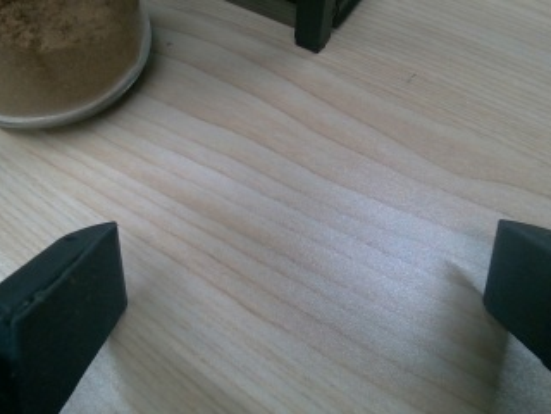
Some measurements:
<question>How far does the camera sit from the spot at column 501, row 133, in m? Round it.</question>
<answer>0.10 m</answer>
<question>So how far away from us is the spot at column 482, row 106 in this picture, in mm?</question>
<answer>100 mm</answer>
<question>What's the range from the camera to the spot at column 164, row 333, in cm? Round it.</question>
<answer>7 cm</answer>
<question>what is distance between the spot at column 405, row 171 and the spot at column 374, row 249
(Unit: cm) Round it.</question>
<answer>2 cm</answer>
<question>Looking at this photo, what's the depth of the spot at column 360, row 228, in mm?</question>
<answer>83 mm</answer>
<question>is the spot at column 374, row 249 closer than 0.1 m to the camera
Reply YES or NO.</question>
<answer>YES</answer>
